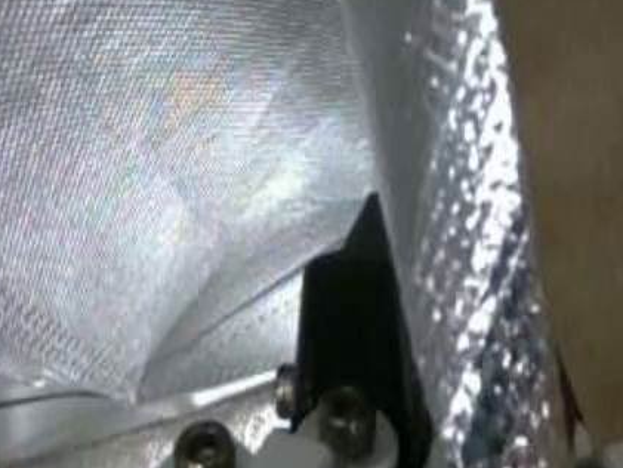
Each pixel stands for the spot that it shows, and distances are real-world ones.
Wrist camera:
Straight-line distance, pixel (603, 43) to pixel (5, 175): 1.022m.
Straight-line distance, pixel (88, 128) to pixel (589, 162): 0.871m.
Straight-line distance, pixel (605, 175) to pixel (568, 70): 0.162m.
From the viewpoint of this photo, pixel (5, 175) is 0.156m away.
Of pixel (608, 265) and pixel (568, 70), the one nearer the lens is pixel (608, 265).
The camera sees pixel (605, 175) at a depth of 0.905m.
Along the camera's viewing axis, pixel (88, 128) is 0.157m out.
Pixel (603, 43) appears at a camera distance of 1.029m.
